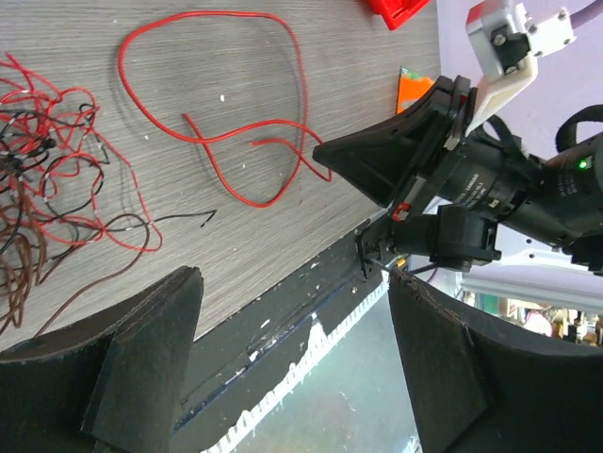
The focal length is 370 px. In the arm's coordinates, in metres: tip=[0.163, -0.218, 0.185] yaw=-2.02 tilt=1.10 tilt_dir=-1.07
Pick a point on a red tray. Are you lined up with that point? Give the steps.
Red tray: pixel (392, 18)
Where the gripper would land, going straight down: (114, 243)
Error right in the image ≈ 0.322 m
Error up in the image ≈ 0.258 m
Image right, in the arm's axes = (cos(yaw), sin(yaw)) = (cos(-2.02), sin(-2.02)) = (-0.434, -0.901)
Image up, in the arm's axes = (-sin(yaw), cos(yaw)) = (0.901, -0.434)
Move = error right * image right + error up * image up = 0.322 * (-0.434, -0.901) + 0.258 * (0.901, -0.434) = (0.093, -0.402) m
Goal = tip + move = (0.163, -0.218) + (0.093, -0.402) = (0.256, -0.620) m
Length of the move = sqrt(0.093^2 + (-0.402)^2) = 0.413 m
Lined up (within 0.02 m)? 0.413 >= 0.02, so no
